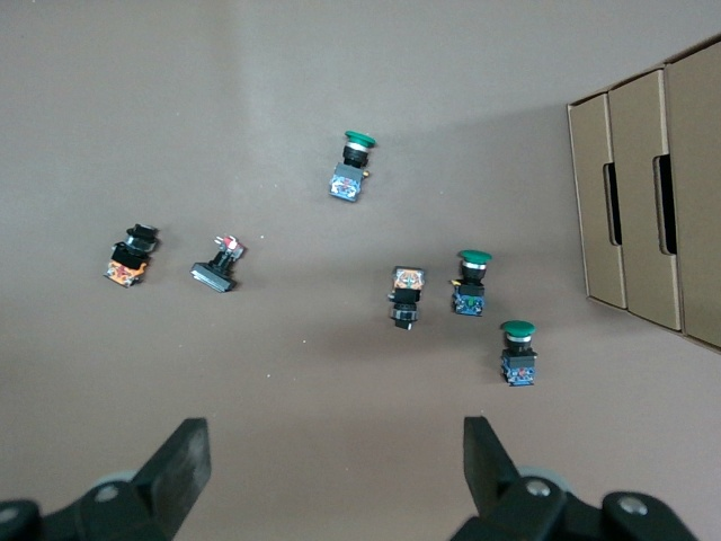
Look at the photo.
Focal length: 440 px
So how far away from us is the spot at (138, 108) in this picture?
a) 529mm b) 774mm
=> a
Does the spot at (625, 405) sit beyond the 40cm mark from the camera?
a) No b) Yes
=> b
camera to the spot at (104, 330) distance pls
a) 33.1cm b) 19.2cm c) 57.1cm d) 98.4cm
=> c
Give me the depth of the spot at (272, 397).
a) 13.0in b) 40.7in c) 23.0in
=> c
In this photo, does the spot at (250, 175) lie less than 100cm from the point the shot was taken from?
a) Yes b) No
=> a
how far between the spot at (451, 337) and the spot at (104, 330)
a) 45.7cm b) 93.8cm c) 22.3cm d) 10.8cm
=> a
